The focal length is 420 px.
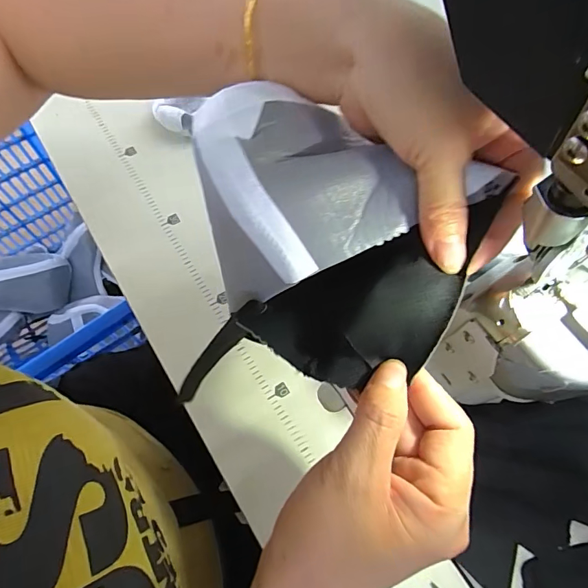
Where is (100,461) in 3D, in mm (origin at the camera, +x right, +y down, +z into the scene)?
(-100, 87, 218)

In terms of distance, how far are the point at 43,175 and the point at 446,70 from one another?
87.4 centimetres

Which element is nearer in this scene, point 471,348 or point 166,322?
point 471,348

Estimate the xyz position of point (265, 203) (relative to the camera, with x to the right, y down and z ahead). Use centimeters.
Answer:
(-1.3, -4.0, 18.7)

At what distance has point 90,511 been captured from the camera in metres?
0.199

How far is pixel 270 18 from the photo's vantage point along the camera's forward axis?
7.32 inches

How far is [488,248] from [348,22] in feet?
0.372

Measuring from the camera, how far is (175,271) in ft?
1.319

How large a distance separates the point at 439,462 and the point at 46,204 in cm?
96.3

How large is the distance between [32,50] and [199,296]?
0.217m

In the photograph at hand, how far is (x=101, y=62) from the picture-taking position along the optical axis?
0.238 meters

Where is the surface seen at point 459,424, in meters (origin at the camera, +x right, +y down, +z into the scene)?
(0.073, 0.058, 0.186)

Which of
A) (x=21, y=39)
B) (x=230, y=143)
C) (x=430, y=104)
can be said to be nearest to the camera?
(x=430, y=104)

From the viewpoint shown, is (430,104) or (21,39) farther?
(21,39)

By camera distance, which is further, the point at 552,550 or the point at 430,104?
the point at 552,550

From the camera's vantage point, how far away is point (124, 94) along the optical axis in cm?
26.1

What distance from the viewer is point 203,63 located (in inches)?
8.33

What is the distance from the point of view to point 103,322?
0.535 metres

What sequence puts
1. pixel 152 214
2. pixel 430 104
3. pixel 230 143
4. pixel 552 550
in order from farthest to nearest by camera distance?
pixel 152 214
pixel 552 550
pixel 230 143
pixel 430 104

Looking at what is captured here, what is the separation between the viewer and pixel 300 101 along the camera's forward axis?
0.654ft

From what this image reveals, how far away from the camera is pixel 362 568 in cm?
16.7

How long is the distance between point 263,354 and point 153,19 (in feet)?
0.818

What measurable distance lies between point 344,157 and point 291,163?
2.6 centimetres
